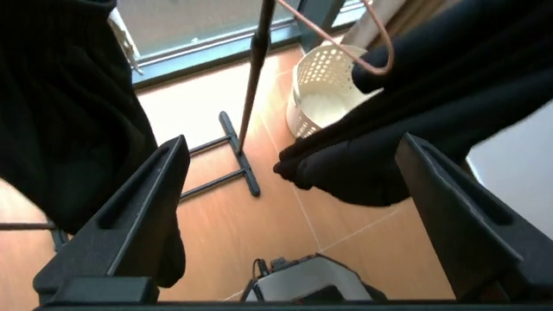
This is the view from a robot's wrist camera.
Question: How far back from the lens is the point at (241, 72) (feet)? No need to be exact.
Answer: Around 4 ft.

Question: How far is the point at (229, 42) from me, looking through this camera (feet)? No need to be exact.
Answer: Around 4 ft.

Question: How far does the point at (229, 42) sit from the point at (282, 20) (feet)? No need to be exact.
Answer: Around 1 ft.

